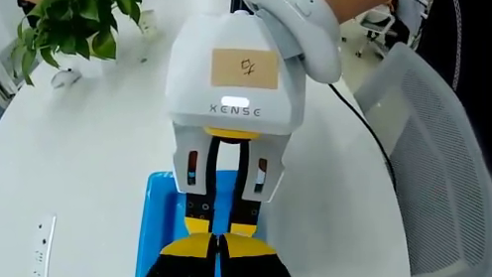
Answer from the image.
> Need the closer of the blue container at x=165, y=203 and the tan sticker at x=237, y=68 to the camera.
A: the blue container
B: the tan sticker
B
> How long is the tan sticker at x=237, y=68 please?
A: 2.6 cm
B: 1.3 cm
A
